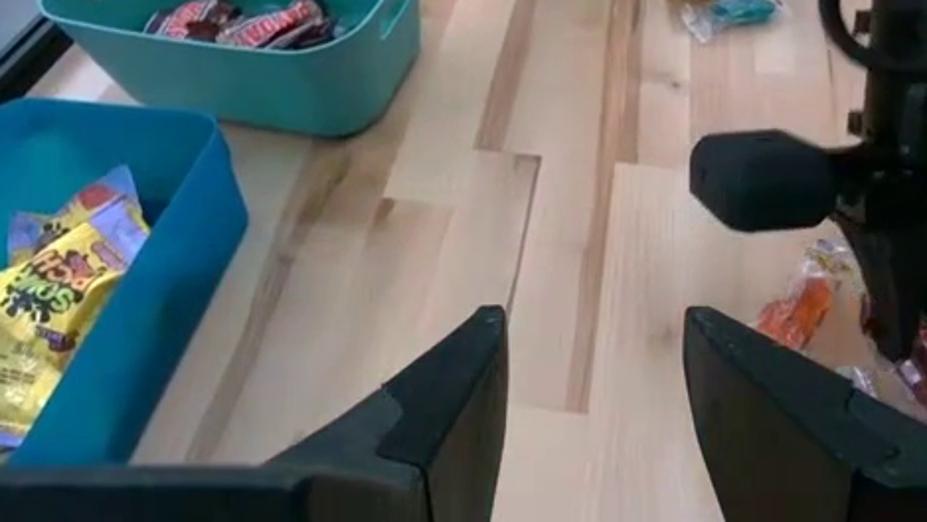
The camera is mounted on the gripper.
gripper-closest of the teal plastic bin at x=317, y=89 and the blue bin at x=44, y=145:
the teal plastic bin
the yellow square packet at x=44, y=297 side relative to gripper (left/right):
left
